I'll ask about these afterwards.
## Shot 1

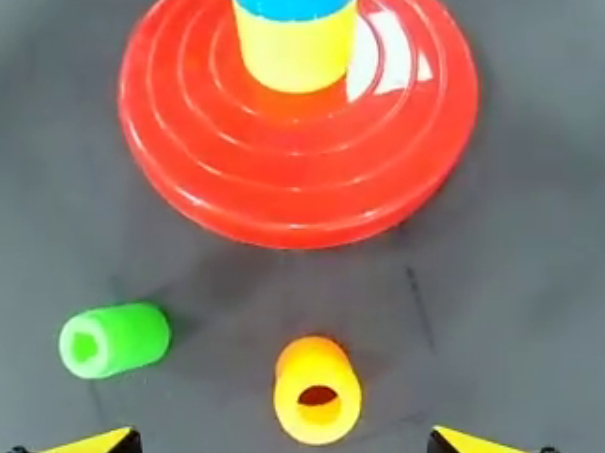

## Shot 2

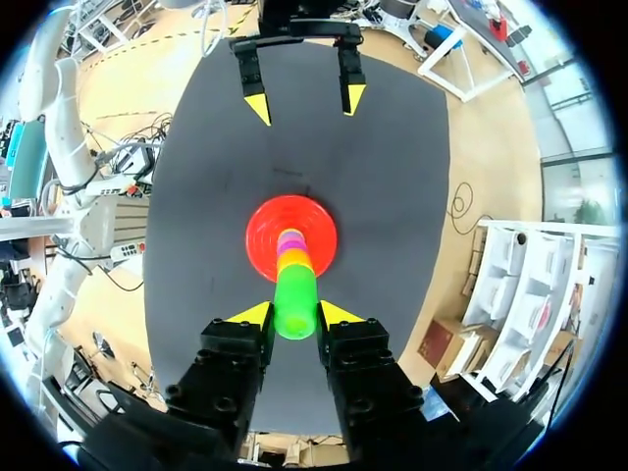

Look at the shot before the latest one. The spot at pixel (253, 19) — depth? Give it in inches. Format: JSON {"value_in": 4.9}
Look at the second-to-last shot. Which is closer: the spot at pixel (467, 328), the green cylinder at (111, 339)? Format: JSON {"value": "green cylinder at (111, 339)"}
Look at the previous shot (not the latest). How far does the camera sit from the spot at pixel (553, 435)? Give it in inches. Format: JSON {"value_in": 6.1}
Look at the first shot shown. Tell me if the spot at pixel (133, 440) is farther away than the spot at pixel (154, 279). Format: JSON {"value": false}
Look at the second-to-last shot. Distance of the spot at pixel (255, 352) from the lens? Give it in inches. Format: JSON {"value_in": 6.5}
